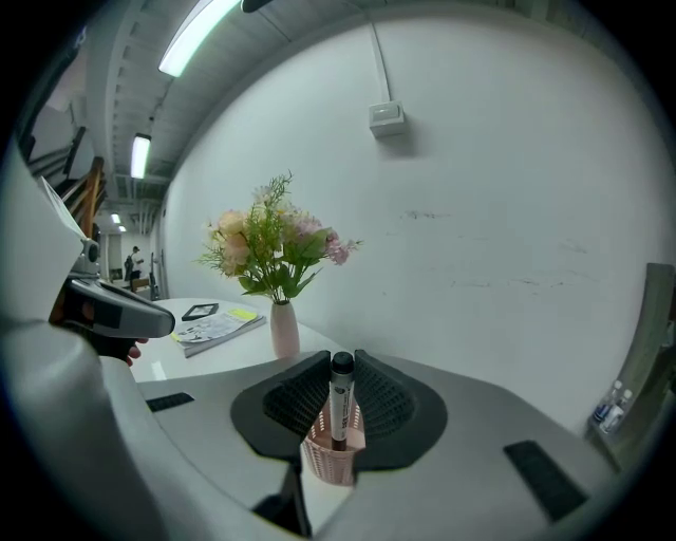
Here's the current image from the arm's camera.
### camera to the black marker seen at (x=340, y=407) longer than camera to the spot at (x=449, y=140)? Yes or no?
no

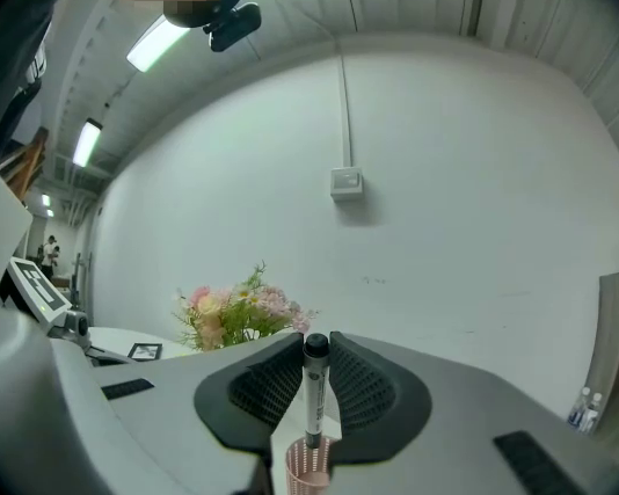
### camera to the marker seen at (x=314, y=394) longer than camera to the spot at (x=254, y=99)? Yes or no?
no

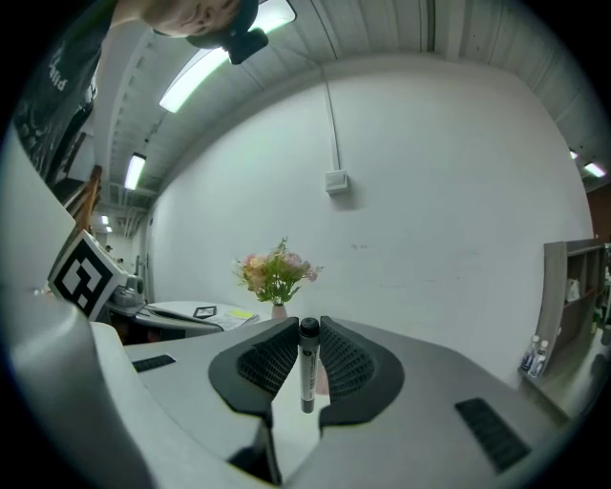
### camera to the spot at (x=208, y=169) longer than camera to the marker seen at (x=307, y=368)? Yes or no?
yes

